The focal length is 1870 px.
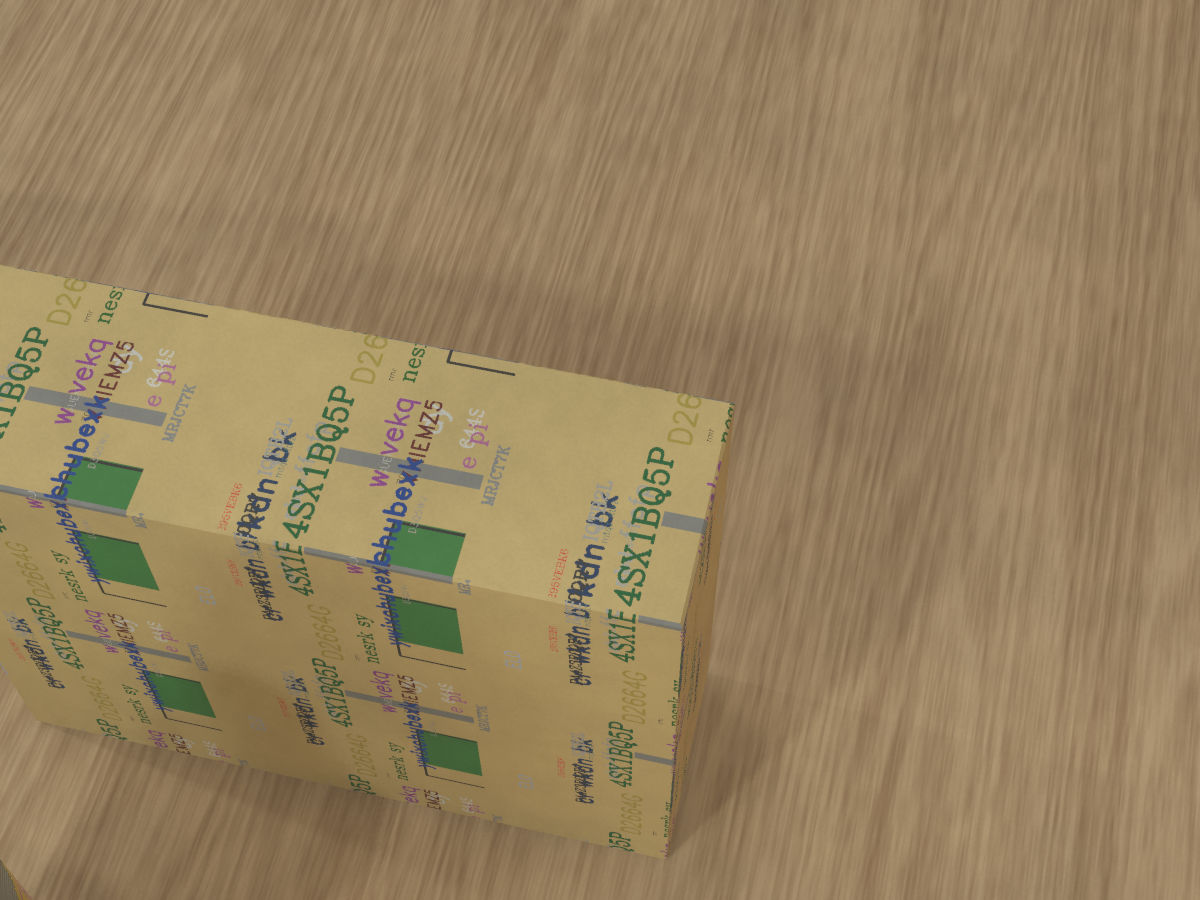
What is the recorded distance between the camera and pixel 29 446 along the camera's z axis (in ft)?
1.488

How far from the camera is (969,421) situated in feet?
2.103

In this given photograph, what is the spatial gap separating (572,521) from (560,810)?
0.445 ft

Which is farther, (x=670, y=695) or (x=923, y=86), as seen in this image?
(x=923, y=86)

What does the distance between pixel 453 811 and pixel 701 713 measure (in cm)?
8.3

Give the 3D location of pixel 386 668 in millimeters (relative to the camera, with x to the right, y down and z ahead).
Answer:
(-55, 57, 486)

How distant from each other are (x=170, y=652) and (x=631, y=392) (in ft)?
0.497

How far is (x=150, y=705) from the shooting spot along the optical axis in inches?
21.62

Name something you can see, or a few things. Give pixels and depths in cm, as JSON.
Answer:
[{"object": "box", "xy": [357, 557], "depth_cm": 43.7}]

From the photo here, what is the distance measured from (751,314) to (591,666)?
0.785 feet

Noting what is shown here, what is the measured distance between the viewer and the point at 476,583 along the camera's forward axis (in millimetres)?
433

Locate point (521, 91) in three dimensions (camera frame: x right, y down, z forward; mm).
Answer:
(-30, -138, 722)

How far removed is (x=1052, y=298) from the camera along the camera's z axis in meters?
0.668

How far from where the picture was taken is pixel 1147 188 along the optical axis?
2.280 ft

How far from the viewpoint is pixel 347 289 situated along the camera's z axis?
672 mm

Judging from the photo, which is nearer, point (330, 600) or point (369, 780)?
point (330, 600)

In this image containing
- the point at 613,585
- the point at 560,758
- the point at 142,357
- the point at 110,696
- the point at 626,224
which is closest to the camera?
the point at 613,585

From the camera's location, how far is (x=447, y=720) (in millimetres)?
506
